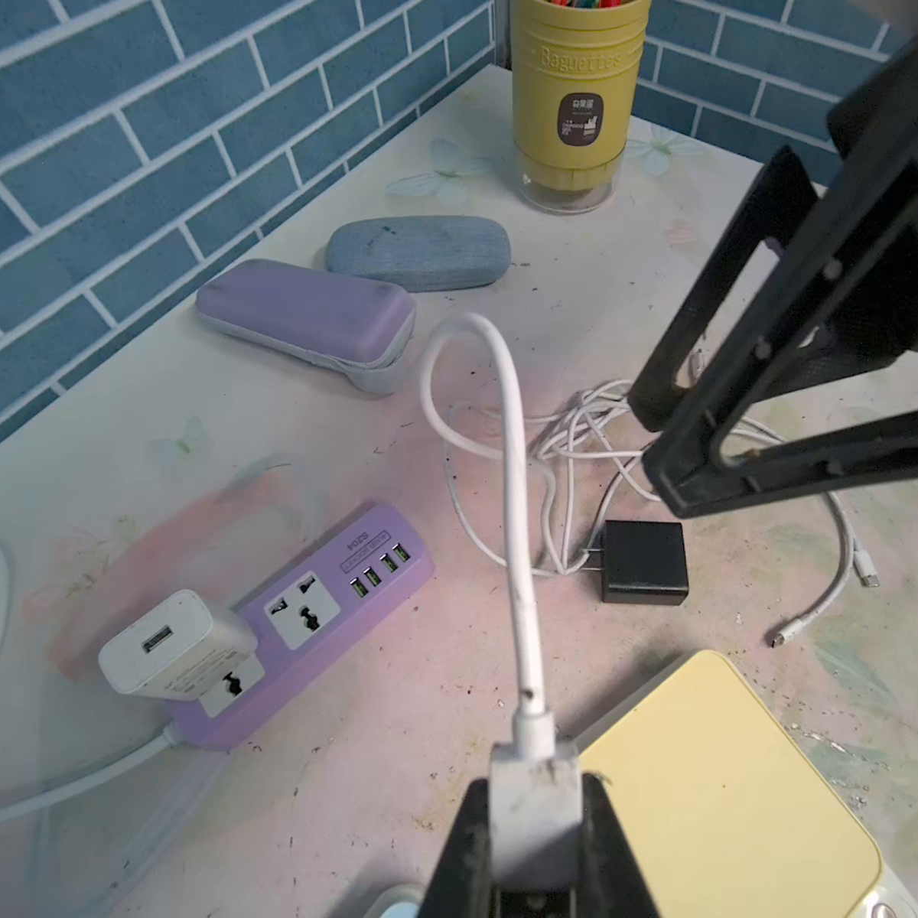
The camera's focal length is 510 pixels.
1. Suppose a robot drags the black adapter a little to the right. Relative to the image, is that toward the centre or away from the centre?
away from the centre
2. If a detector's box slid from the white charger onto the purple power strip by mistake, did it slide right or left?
right
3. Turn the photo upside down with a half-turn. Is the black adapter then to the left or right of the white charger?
left
